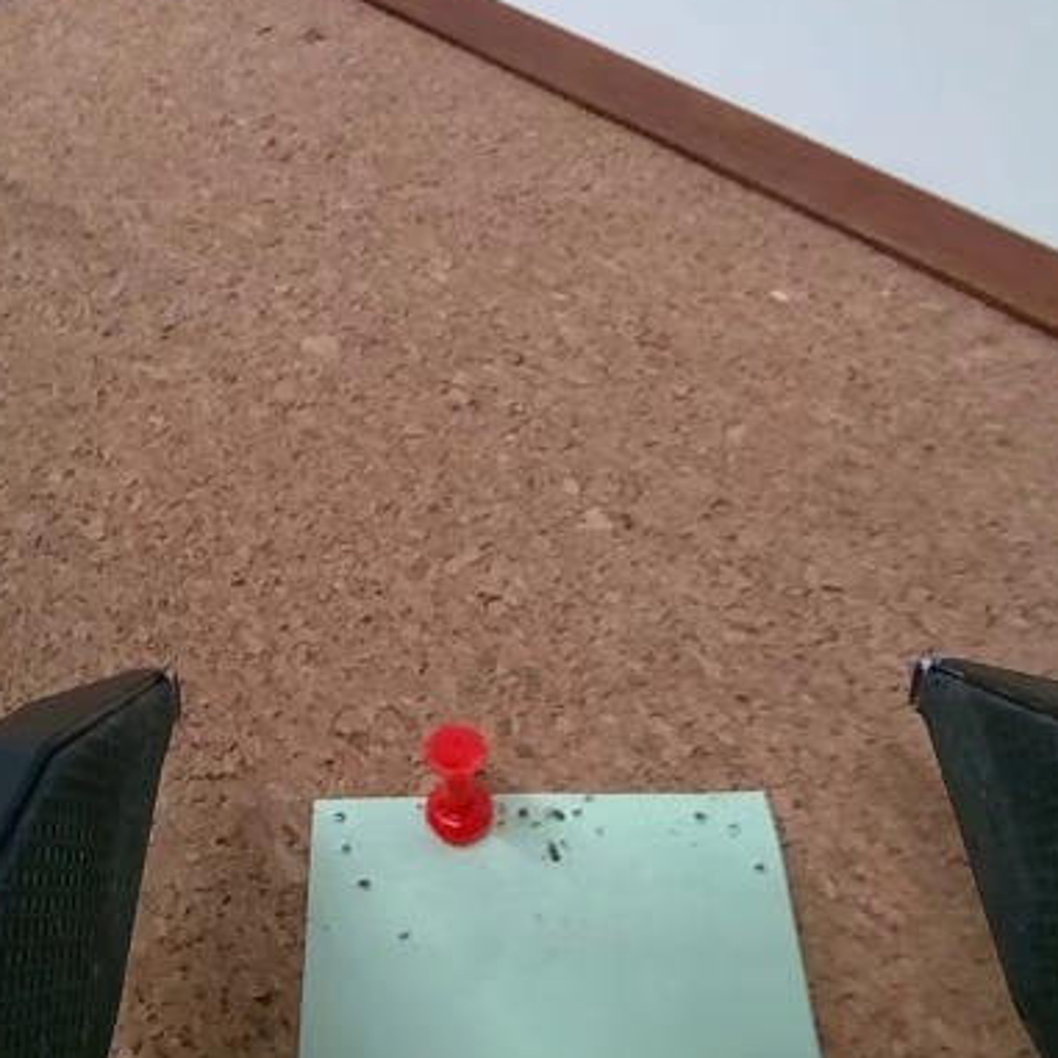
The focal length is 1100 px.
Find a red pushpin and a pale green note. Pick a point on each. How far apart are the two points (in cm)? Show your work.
Red pushpin: at (454, 778), depth: about 11.2 cm
Pale green note: at (553, 1034), depth: about 10.5 cm
Difference across the image: about 2.6 cm
Depth difference = 11.2 - 10.5 = 0.7 cm
Distance = sqrt(difference across the image^2 + depth difference^2) = sqrt(2.6^2 + 0.7^2) = 2.7 cm
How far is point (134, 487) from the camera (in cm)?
15.2
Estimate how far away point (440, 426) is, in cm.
15.8
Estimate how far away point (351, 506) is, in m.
0.149
